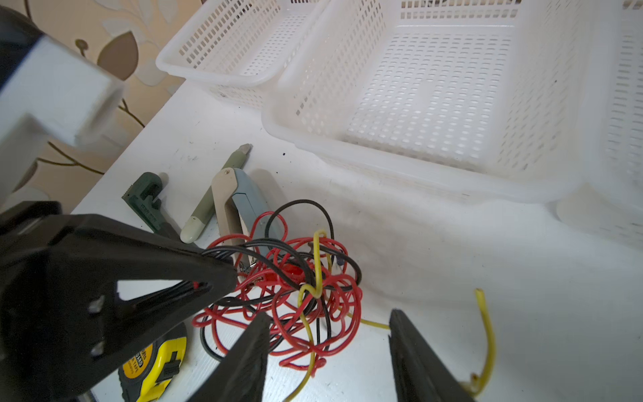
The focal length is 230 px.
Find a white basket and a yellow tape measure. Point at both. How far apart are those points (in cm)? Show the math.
White basket: at (434, 92), depth ≈ 31.2 cm
Yellow tape measure: at (146, 374), depth ≈ 22.6 cm
Difference in the image plane ≈ 44.6 cm
Depth difference = 31.2 - 22.6 = 8.6 cm
Straight-line distance = sqrt(difference in the image plane^2 + depth difference^2) = sqrt(44.6^2 + 8.6^2) = 45.4 cm
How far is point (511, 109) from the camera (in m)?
0.25
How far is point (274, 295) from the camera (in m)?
0.16
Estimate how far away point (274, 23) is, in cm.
50.6
